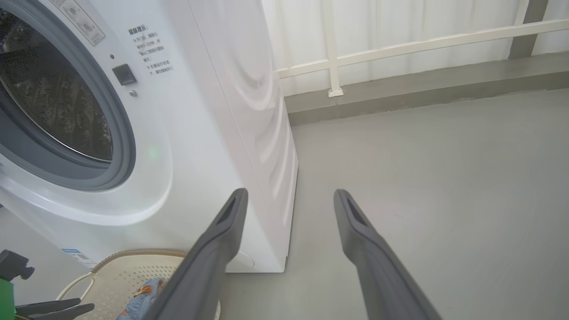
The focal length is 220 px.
Which would the camera see as farther away: the spot at (x=130, y=213) or the spot at (x=286, y=72)?
Answer:
spot at (x=286, y=72)
Which is the closer of the two, the spot at (x=415, y=184) or the spot at (x=232, y=72)?
Answer:
spot at (x=232, y=72)
Which is closest to the camera between the spot at (x=415, y=67) and the spot at (x=464, y=227)?
Answer:
spot at (x=464, y=227)
How far away from the viewer does the spot at (x=59, y=237) sit? Measure in cm. Digits only.
Answer:
47.3
